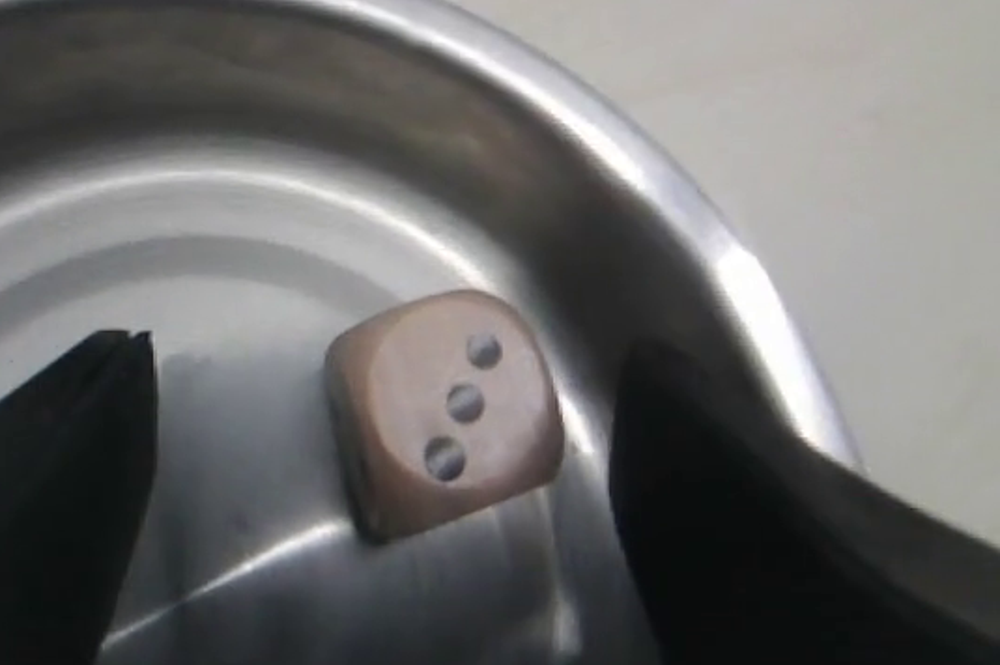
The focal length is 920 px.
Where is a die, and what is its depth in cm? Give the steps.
Pixel: (442, 393)
Opposite edges: (408, 305), (473, 510)
Size in the image = sqrt((473 - 408)^2 + (510 - 305)^2) = 215 px
True size: about 2.9 cm
Distance from the camera = focal length * true size / size in the image = 920 * 2.9 / 215 = 12.4 cm
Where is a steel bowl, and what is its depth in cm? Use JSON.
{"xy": [228, 150], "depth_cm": 16.5}
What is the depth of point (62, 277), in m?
0.161
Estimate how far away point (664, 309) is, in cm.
13.6
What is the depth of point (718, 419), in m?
0.094
